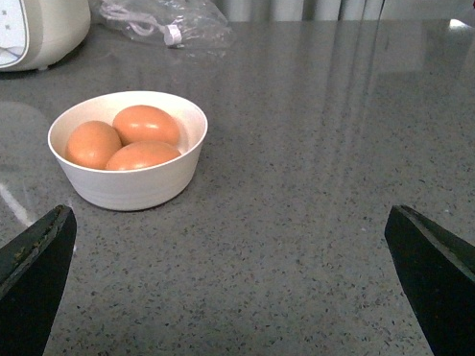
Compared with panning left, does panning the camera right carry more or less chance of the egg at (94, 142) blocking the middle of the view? less
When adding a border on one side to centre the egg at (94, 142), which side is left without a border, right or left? right
